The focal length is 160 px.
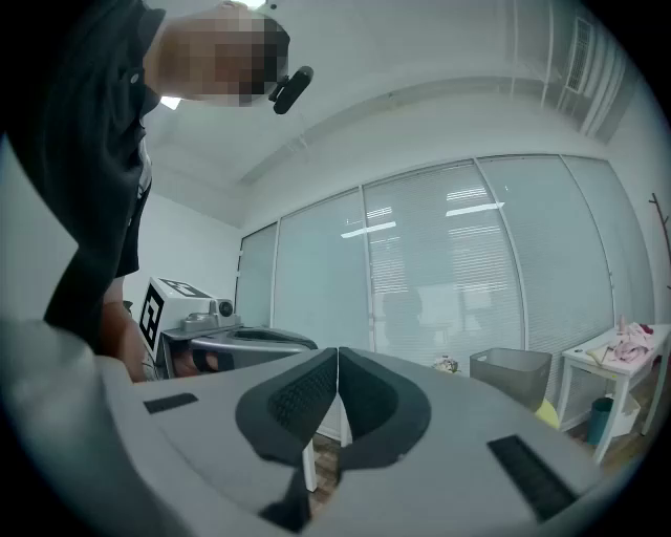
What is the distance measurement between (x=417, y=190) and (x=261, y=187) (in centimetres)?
242.0

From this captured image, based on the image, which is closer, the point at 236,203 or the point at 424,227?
the point at 424,227

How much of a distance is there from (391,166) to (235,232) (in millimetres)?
2387

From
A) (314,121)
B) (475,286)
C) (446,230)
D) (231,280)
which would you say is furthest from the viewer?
(231,280)

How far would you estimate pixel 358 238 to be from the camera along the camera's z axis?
1.353m

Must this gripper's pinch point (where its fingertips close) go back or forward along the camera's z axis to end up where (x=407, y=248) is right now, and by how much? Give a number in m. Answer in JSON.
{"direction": "forward", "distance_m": 1.038}

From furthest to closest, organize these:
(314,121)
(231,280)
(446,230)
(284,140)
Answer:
1. (231,280)
2. (284,140)
3. (314,121)
4. (446,230)

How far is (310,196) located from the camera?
173.6cm

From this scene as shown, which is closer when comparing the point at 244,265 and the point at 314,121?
the point at 314,121

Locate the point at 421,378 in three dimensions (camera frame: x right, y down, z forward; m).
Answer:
(0.042, 0.053, 0.063)

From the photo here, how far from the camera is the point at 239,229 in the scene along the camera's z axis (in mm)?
2352

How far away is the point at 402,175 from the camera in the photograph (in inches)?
49.68

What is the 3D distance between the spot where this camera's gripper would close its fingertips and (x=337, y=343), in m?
1.272

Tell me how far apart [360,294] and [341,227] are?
0.649 metres

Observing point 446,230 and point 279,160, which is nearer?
point 446,230

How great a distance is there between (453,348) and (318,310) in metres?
1.097

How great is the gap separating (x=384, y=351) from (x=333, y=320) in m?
0.475

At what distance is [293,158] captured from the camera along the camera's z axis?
212.9cm

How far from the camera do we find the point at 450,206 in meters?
1.030

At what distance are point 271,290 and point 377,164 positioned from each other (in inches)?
69.66

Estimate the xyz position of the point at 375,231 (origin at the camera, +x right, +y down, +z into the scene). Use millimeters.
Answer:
(334, -317, 1297)

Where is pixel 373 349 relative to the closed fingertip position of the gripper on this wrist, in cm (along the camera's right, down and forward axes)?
(28.6, 54.6, 98.2)

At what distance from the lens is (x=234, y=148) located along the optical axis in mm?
1772

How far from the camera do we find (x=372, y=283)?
122.2 cm

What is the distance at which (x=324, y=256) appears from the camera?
4.870 ft

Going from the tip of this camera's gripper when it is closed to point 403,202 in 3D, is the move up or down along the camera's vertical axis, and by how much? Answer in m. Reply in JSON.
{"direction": "up", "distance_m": 0.608}

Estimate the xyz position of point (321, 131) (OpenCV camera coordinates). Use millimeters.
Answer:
(-204, -1906, 1801)
